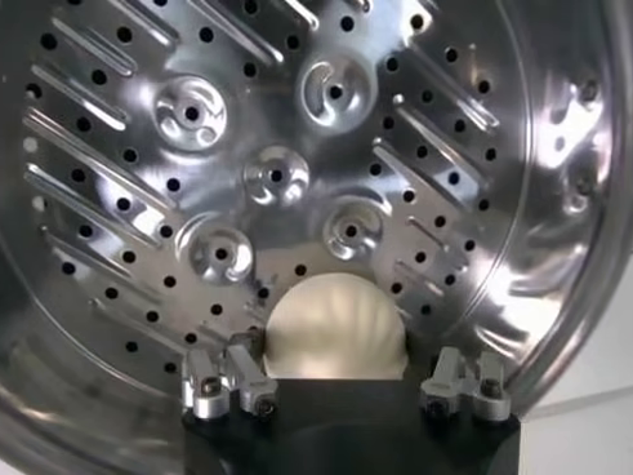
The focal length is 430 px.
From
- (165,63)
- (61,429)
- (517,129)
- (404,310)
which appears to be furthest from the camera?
(404,310)

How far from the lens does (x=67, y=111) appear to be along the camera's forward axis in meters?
0.202

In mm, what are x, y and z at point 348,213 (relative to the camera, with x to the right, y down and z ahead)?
(17, -13, 233)

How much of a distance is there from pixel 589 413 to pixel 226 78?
0.531 metres

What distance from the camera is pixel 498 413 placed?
0.481ft

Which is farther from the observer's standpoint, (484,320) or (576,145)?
(484,320)

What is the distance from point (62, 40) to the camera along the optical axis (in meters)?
0.193

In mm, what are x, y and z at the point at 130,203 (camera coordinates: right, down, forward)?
(-94, -17, 217)

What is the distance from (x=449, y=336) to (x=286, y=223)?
0.394ft

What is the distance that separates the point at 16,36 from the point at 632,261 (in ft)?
1.834

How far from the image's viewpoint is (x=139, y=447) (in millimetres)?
194

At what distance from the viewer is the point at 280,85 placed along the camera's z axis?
0.211 m

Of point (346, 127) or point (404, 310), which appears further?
point (404, 310)

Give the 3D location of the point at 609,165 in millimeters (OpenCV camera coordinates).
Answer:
(125, -31, 182)

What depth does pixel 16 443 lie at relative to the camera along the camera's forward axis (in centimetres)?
16.6

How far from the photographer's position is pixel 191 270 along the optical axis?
231 mm

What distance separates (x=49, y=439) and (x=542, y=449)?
0.486m

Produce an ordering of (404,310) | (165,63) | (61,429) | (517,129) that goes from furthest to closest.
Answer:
(404,310) > (517,129) > (165,63) > (61,429)

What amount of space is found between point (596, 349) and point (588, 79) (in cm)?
41.0

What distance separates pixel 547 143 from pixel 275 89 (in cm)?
14.1

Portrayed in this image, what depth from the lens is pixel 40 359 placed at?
0.209 m

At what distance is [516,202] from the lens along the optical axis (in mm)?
239
